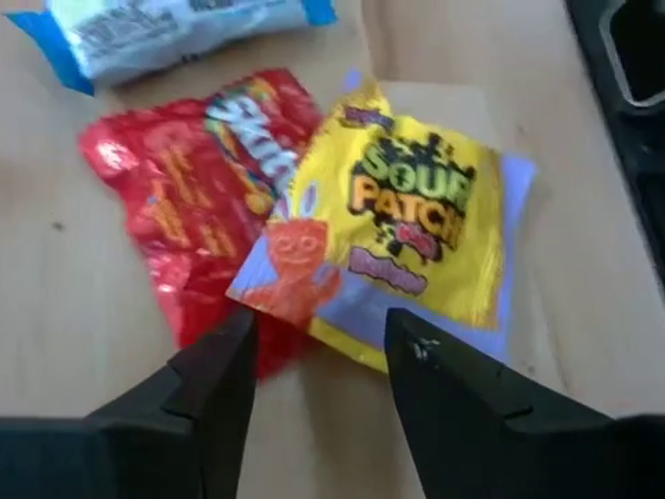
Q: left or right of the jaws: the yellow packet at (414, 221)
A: Right.
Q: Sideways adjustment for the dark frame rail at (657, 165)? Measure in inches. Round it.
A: Right: 5 in.
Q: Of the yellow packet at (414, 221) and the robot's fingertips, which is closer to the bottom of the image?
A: The robot's fingertips.
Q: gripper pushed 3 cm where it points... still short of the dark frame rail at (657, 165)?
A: Yes.
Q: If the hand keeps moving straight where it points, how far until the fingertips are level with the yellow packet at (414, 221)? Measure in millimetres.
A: About 23 mm.
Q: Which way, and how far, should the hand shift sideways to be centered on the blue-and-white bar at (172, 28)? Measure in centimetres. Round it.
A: Left: 4 cm.
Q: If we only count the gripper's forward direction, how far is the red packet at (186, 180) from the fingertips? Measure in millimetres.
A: About 22 mm.
